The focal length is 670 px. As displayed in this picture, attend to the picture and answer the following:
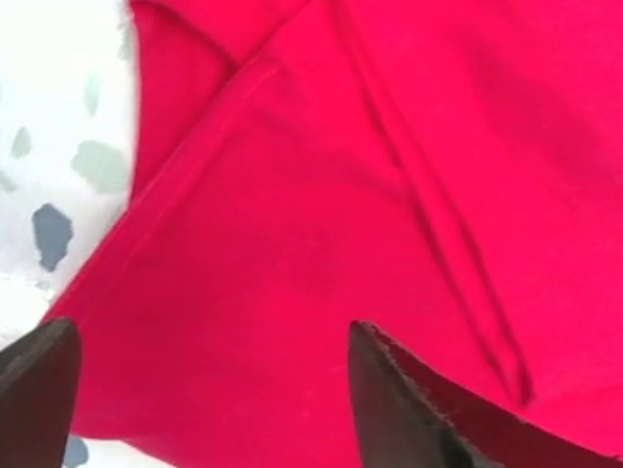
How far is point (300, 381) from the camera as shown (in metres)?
0.23

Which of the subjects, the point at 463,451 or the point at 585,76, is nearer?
the point at 463,451

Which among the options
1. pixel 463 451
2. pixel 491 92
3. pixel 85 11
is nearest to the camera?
pixel 463 451

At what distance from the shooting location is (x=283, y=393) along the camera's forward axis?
0.23 m

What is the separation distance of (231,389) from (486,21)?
0.486 ft

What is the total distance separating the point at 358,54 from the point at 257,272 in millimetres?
78

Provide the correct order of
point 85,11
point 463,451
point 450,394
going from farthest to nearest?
point 85,11 > point 450,394 > point 463,451

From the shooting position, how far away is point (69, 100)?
8.07 inches

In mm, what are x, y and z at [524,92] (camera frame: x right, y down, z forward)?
(71, -48, 230)

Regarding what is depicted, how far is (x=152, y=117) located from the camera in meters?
0.20

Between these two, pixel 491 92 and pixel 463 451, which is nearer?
pixel 463 451

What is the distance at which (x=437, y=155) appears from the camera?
22.7cm

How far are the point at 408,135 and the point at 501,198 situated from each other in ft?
0.13

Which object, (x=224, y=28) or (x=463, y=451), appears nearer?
(x=463, y=451)

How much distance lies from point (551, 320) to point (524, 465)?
0.592ft

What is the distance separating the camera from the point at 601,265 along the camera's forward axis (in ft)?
0.81

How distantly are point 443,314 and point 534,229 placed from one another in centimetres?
4.3

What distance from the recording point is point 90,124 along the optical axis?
0.21 m

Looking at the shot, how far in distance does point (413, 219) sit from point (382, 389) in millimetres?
120

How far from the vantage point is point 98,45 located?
0.670ft

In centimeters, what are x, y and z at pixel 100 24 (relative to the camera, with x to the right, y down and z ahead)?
(-6.6, -6.5, 20.3)

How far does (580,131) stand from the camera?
0.778ft

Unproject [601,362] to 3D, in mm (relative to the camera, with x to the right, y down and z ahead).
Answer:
(104, 46, 252)
